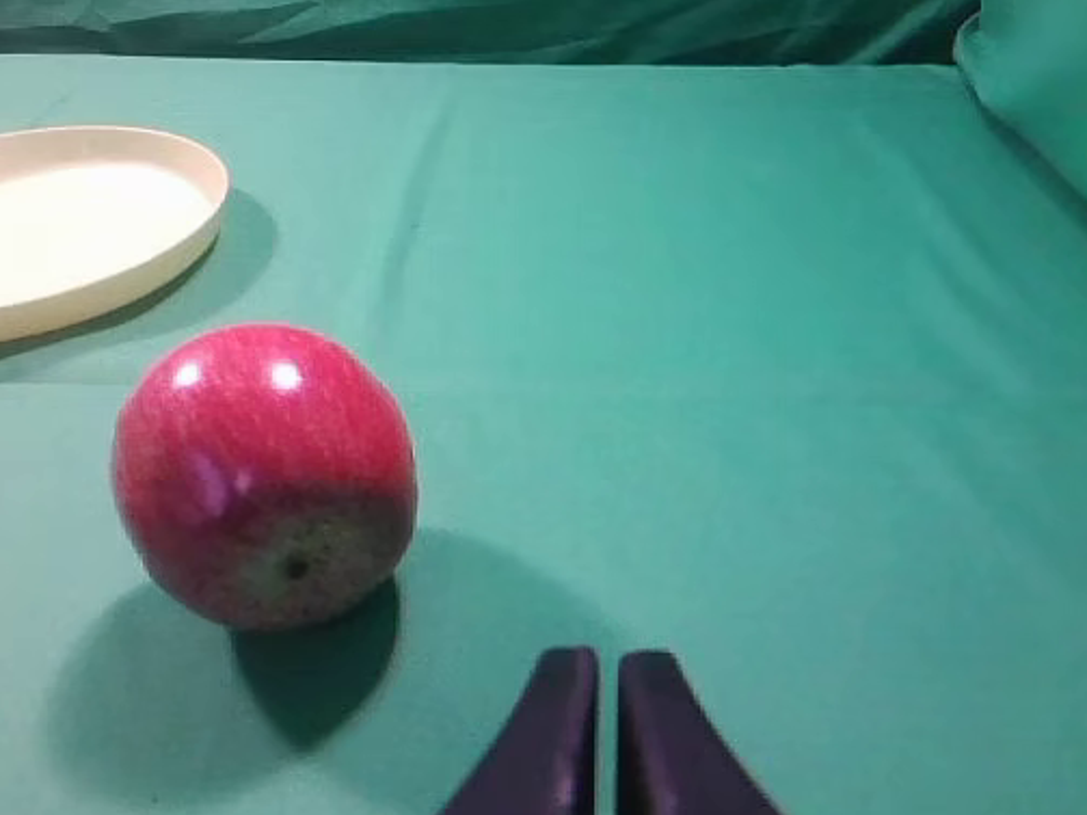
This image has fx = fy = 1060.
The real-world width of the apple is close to 3 inches.
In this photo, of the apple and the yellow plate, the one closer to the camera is the apple.
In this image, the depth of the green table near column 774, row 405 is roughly 15 inches.
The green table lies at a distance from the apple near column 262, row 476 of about 8 inches.
